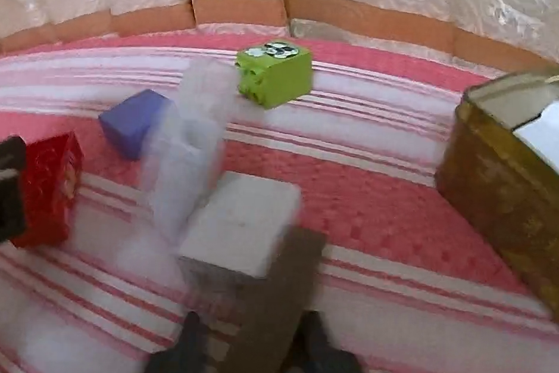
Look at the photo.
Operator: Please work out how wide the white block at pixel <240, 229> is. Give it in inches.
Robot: 1.3
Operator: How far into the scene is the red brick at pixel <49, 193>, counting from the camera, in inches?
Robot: 6.1
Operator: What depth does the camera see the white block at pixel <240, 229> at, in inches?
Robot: 5.2
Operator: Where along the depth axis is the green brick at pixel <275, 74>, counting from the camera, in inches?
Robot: 8.3
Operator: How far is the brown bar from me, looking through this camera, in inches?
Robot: 4.2
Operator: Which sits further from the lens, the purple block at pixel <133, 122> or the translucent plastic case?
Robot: purple block
